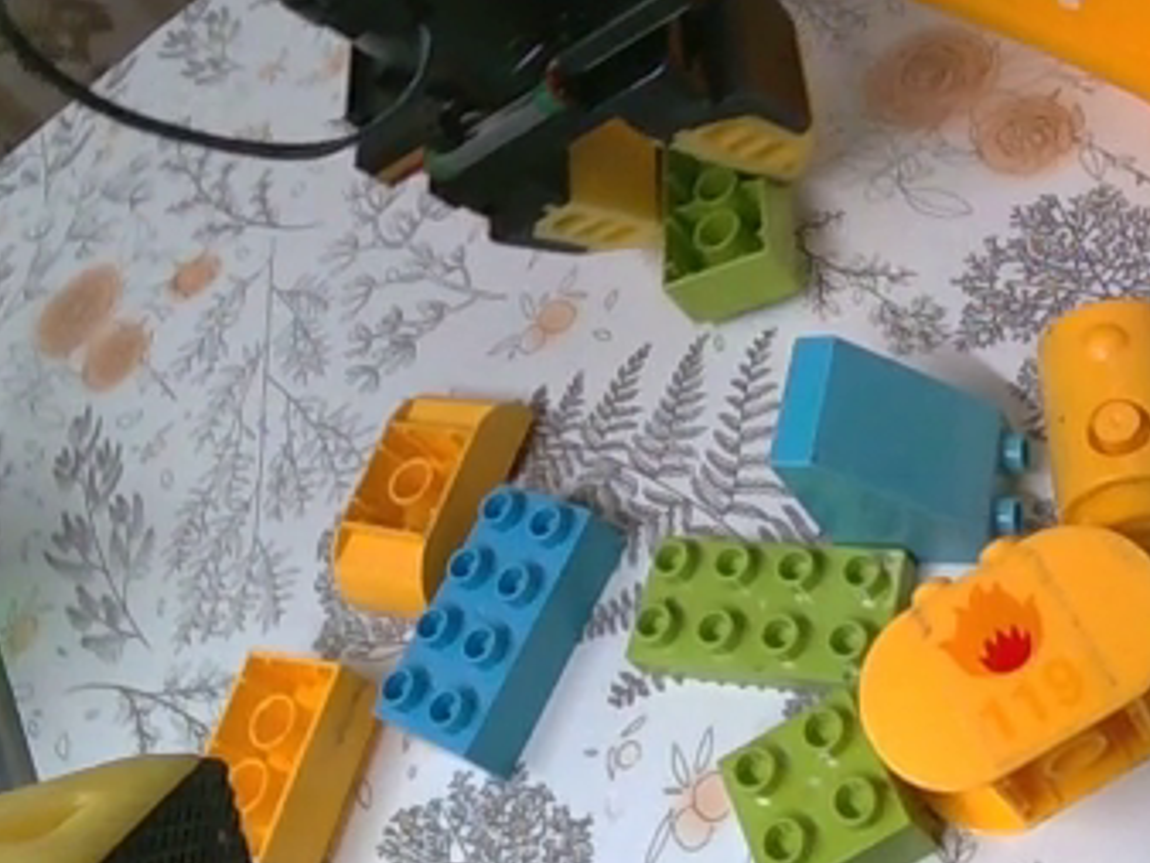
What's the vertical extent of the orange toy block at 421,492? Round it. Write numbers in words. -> two centimetres
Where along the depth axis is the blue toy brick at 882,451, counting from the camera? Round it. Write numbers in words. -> twenty-eight centimetres
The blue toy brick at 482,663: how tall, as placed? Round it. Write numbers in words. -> two centimetres
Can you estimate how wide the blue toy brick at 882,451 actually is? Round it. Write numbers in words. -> five centimetres
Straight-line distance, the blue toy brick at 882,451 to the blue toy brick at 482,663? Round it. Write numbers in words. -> eleven centimetres
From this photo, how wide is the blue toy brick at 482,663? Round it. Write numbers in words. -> four centimetres
